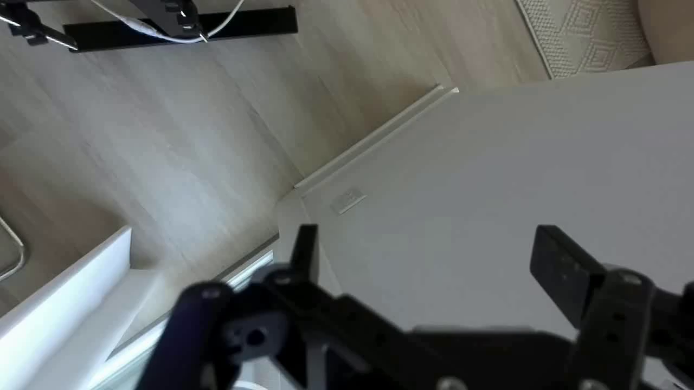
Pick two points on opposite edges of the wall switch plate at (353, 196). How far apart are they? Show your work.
True span: about 8.0 cm
Opposite edges: (333, 210), (360, 191)
Apparent span = sqrt((360 - 333)^2 + (210 - 191)^2) = 33 px
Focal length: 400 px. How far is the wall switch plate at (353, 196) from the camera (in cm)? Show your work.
Distance = focal length * true span / apparent span = 400 * 8.0 / 33 = 97.0 cm
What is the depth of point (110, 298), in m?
1.114
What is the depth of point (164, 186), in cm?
127.2
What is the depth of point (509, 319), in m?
0.360
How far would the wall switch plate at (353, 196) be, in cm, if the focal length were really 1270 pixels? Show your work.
Distance = focal length * true span / apparent span = 1270 * 8.0 / 33 = 307.9 cm
